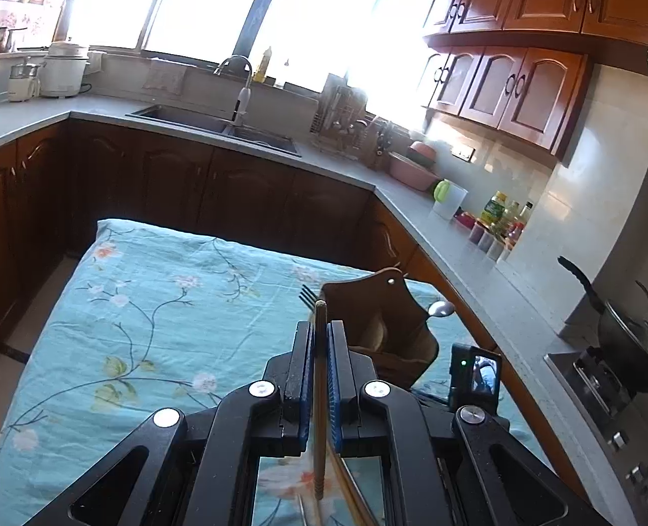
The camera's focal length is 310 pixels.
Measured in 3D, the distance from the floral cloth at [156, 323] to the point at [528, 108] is 1.3 m.
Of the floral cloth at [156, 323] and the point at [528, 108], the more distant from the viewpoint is the point at [528, 108].
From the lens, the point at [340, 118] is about 1.5 m away.
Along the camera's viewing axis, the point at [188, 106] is 1.4 m out.
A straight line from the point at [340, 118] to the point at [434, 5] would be 1.0 m long.
